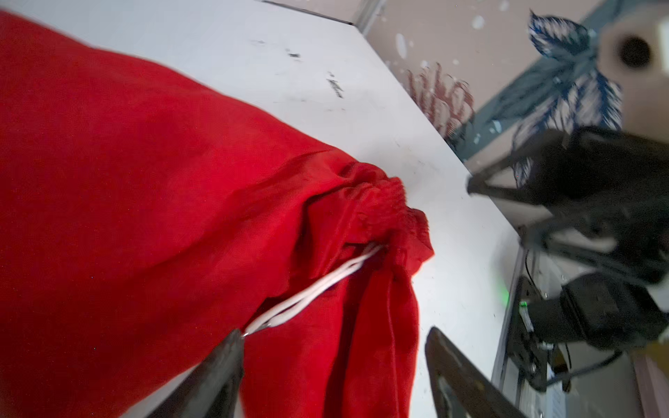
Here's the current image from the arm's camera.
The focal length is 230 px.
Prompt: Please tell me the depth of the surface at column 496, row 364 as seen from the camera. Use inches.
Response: 12.8 in

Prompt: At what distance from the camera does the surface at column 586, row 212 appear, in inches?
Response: 5.3 in

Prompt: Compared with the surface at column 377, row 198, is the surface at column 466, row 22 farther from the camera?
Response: Yes

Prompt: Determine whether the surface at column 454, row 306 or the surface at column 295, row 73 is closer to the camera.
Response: The surface at column 454, row 306

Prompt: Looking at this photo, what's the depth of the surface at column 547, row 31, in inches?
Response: 19.2 in

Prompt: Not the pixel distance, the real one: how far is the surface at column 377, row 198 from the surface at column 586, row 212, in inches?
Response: 5.4 in

